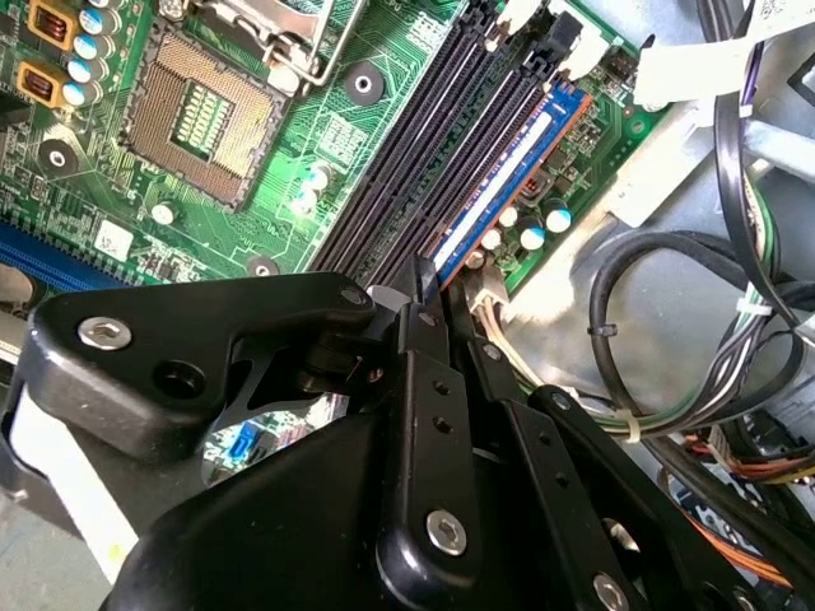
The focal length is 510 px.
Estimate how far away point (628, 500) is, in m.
0.094
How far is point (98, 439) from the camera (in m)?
0.066
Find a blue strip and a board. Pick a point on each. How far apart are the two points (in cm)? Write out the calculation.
Blue strip: pixel (35, 257), depth ≈ 17.9 cm
Board: pixel (89, 210), depth ≈ 17.7 cm
Difference in the image plane ≈ 2.7 cm
Depth difference = 17.9 - 17.7 = 0.2 cm
Distance = √(difference in the image plane² + depth difference²) = √(2.7² + 0.2²) = 2.7 cm
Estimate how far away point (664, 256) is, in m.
0.188
